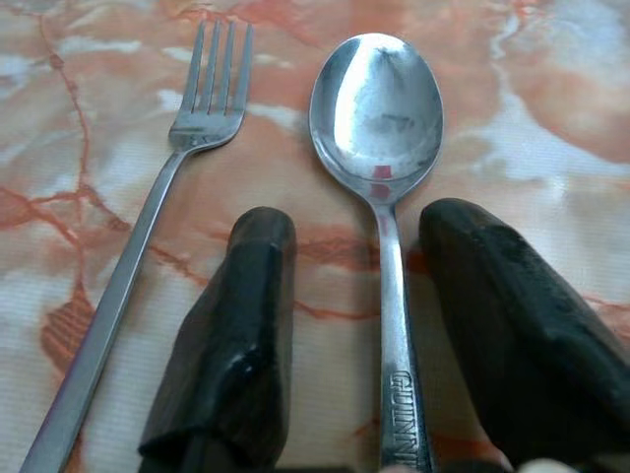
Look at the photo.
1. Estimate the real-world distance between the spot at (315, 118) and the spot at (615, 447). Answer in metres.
0.096 metres
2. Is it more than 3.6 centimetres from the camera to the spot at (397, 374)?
yes
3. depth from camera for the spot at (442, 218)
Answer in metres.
0.090 metres
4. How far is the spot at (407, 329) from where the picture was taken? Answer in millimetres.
84 millimetres
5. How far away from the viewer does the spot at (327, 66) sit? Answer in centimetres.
11.6 centimetres
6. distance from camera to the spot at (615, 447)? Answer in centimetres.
7.2 centimetres
